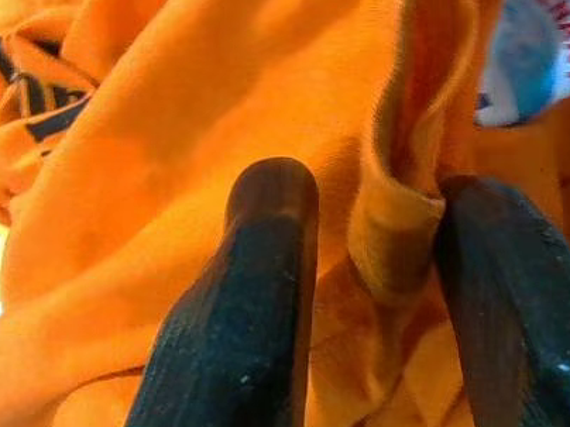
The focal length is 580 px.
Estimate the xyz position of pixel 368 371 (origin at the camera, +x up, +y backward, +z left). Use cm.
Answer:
(-3.2, -11.6, -1.7)

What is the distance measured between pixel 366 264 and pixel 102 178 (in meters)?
0.08

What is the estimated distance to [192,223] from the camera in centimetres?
13.9

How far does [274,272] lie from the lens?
67 millimetres

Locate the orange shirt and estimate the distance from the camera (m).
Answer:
[309,83], 0.127 m

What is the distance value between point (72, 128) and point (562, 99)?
131mm

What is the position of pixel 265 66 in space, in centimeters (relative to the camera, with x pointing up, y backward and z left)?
(3.5, -13.5, 0.5)

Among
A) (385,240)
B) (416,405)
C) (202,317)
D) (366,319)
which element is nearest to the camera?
(202,317)

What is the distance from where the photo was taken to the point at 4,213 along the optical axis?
175mm

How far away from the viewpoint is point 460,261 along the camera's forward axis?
80mm

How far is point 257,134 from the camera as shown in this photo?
13.5 cm

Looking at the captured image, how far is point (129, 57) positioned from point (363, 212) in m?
0.07

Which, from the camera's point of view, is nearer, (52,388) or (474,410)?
(474,410)

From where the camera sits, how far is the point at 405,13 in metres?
0.08

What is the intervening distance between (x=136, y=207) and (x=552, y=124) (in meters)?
0.12

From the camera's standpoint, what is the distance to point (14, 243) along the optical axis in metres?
0.16

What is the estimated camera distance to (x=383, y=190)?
0.08 meters

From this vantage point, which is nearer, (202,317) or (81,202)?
(202,317)
